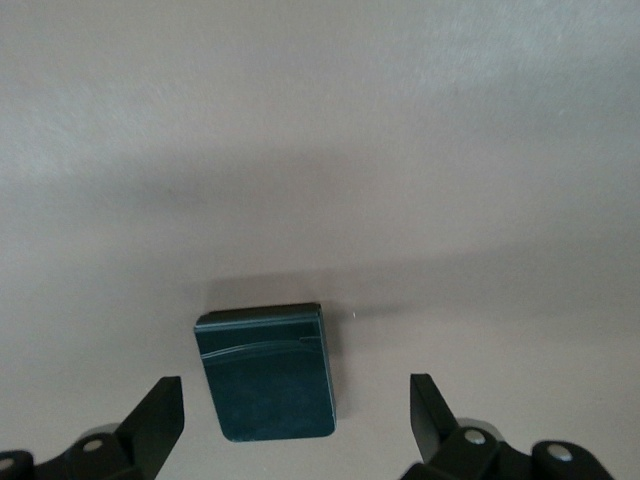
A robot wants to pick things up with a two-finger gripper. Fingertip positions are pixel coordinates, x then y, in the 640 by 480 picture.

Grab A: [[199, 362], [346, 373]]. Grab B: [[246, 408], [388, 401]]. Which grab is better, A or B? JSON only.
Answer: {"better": "A", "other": "finger_hits_object"}

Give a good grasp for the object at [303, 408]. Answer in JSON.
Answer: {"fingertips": [[200, 376], [347, 365]]}

